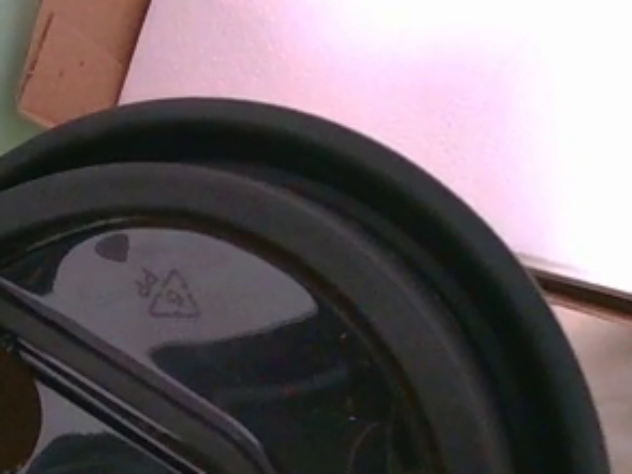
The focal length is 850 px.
Operator: How far is it from the point at 483,295 over to the black lid @ 200,459?
A: 1.6 centimeters B: 5.7 centimeters C: 3.0 centimeters
Robot: C
Operator: Please give distance of the point at 613,245 from the point at 576,347.
A: 1.6 centimeters B: 0.9 centimeters C: 5.7 centimeters D: 3.1 centimeters
Robot: D
Operator: Does the black lid @ 200,459 lie farther from the camera than the point at 267,59?
A: Yes B: No
Robot: B
